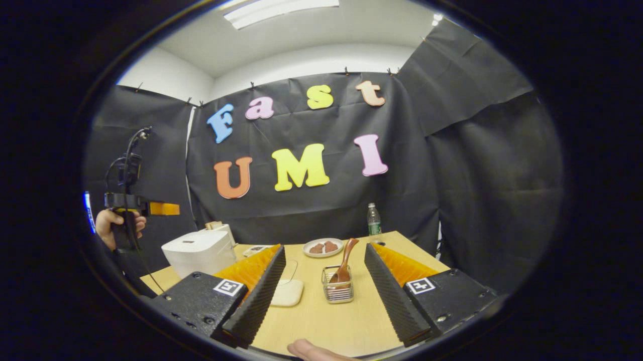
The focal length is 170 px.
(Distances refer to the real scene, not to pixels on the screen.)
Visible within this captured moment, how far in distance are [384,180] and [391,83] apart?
0.958 meters

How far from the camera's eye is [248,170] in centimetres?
104.3

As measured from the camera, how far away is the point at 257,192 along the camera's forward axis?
1.027m

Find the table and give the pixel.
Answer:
(332, 321)

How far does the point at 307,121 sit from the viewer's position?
1093 mm

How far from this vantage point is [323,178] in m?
1.049

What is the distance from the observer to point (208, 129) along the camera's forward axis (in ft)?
3.387

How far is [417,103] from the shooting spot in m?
0.931

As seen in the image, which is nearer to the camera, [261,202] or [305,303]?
[305,303]

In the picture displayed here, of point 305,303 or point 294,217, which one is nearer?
point 305,303

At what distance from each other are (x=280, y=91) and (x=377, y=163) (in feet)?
3.407

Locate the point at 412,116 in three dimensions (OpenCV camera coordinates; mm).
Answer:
(668, -566, 990)

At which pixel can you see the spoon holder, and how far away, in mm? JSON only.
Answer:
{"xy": [338, 290], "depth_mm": 333}

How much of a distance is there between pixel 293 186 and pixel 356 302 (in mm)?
860

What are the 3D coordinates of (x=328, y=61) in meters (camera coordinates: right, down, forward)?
(0.046, -1.432, 1.221)

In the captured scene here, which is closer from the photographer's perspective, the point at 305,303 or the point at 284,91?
the point at 305,303

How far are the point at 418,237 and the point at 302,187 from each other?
920mm

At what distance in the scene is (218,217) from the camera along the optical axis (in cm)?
95.8

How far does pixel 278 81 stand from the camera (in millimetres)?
1143
